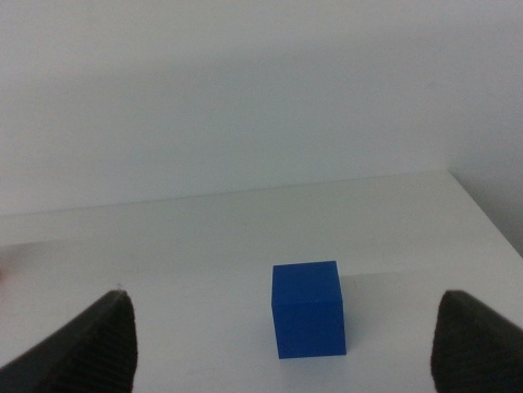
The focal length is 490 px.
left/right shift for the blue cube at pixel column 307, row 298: right by 2.7 centimeters
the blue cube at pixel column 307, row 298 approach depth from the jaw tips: 19.6 centimeters
